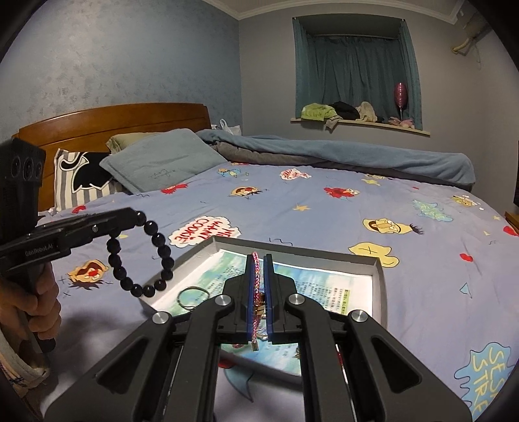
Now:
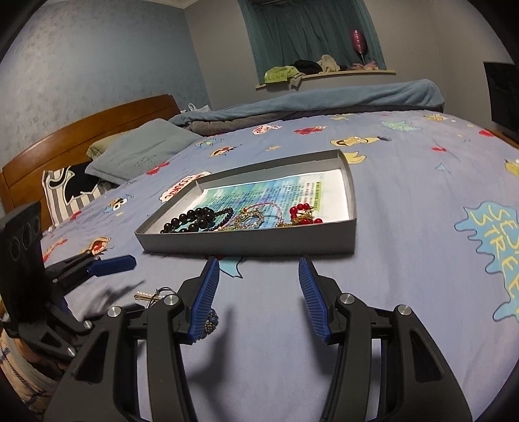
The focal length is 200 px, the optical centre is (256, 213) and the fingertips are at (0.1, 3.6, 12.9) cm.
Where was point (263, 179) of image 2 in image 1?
[289, 263]
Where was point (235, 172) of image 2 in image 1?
[260, 246]
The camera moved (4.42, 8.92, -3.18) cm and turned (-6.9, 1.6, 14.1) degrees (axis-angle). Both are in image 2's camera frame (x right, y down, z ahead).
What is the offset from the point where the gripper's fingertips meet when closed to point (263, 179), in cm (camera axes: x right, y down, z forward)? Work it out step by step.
In image 1: (289, 263)
Lens distortion: small
Without the rotation = (289, 263) rotated by (6.9, -1.6, -14.1) degrees = (291, 230)
Parallax in y = 230 - 179 = 51 px
Pixels from centre = 230 - 213 = 17 px
Depth = (focal length * move down - pixels from centre * move ahead) / parallax = (200 * 8.92 - 17 * (-3.18)) / 51 = (1784 - (-54.06)) / 51 = 1838.06 / 51 = 36.0 cm
Right of the camera ~ 1.1 cm
Down from the camera ~ -6.2 cm
From the fingertips = (right, down, depth) - fingertips = (1.1, -6.2, 36.0) - (0.1, 3.6, 12.9) = (1.0, -9.8, 23.1) cm
Would closing now pinch that exact spot? no
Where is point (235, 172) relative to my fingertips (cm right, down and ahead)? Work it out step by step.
In image 1: (260, 246)
Lens distortion: small
Without the rotation = (260, 246) rotated by (6.9, -1.6, -14.1) degrees = (259, 221)
Parallax in y = 221 - 172 = 49 px
Pixels from centre = 221 - 213 = 8 px
Depth = (focal length * move down - pixels from centre * move ahead) / parallax = (200 * 8.92 - 8 * (-3.18)) / 49 = (1784 - (-25.44)) / 49 = 1809.44 / 49 = 36.9 cm
Right of the camera = (x - centre x) * depth / focal length = (235 - 256) * 36.9 / 200 = -3.9 cm
Down from the camera = (y - centre y) * depth / focal length = (172 - 213) * 36.9 / 200 = -7.6 cm
From the fingertips = (right, down, depth) - fingertips = (-3.9, -7.6, 36.9) - (0.1, 3.6, 12.9) = (-4.0, -11.2, 24.0) cm
Would closing now pinch that exact spot? no
